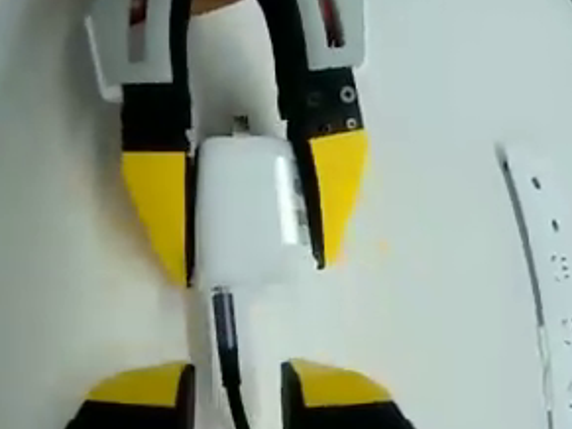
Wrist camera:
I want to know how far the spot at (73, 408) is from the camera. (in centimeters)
Approx. 11.3 centimeters.
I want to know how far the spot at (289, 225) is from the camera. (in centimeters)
Approx. 13.2 centimeters.
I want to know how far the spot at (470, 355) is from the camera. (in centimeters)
Approx. 18.5 centimeters.
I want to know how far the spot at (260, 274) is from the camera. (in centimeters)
Approx. 12.9 centimeters.
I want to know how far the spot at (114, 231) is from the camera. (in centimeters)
Approx. 14.3 centimeters.
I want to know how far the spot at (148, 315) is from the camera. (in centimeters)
Approx. 13.6 centimeters.
